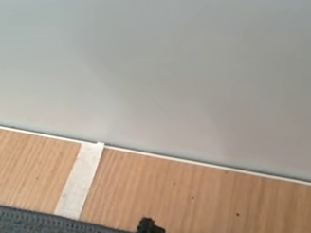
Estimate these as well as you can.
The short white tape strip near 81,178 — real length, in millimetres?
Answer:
36 mm
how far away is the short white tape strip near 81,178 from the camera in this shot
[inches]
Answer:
6.6 in
